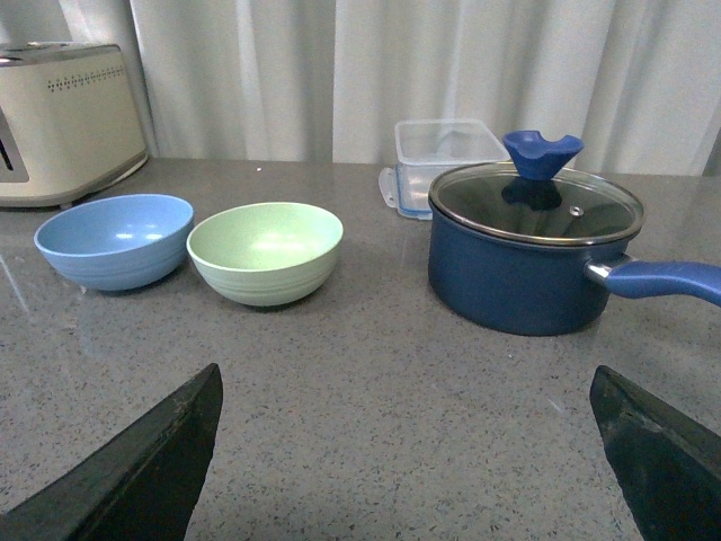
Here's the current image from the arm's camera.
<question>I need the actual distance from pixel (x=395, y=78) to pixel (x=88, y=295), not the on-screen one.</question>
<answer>20.6 in</answer>
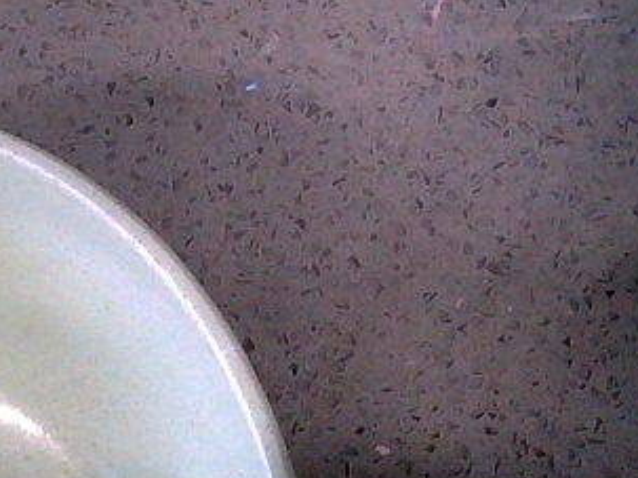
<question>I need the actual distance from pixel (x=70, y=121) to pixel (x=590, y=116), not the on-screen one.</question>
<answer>3.9 in</answer>
